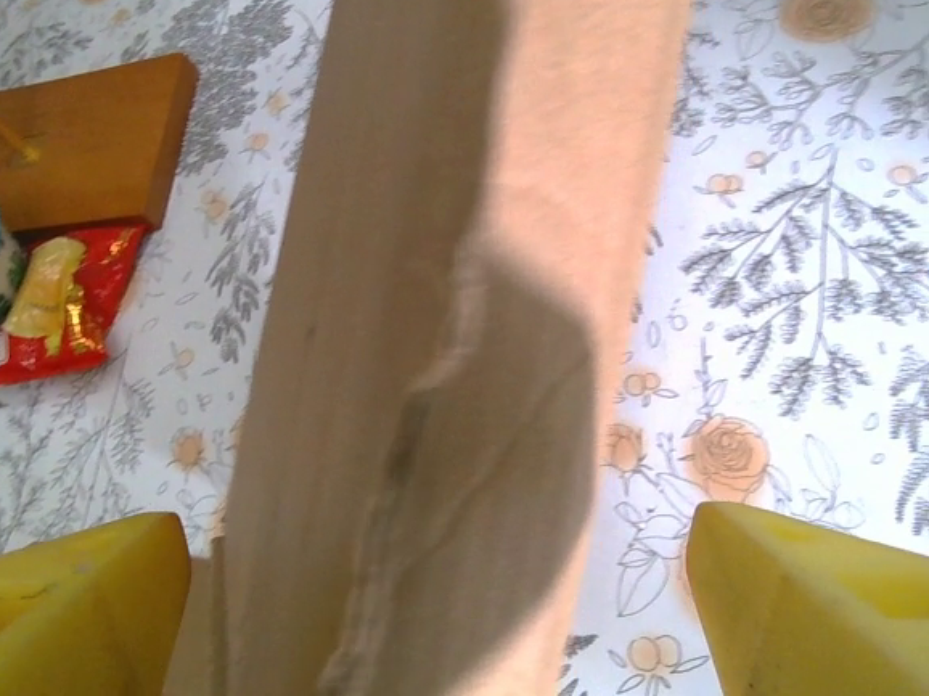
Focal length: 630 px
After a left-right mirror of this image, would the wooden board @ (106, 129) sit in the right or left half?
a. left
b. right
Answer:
b
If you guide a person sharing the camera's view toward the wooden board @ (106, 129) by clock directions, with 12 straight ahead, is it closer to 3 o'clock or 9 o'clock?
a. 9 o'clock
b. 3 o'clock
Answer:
a
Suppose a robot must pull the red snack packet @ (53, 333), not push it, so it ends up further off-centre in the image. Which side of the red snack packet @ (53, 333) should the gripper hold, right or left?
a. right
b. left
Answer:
b
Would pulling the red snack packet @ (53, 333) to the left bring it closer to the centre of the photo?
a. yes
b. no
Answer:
b
